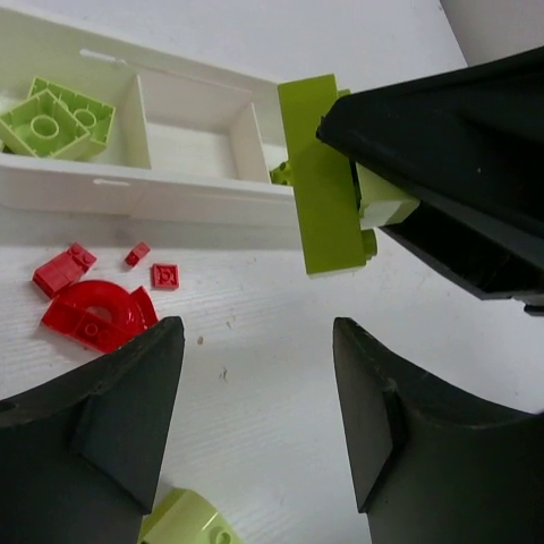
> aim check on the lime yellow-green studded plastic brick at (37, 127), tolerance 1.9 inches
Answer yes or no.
No
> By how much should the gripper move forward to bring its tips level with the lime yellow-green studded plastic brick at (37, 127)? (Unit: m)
0.125 meters or so.
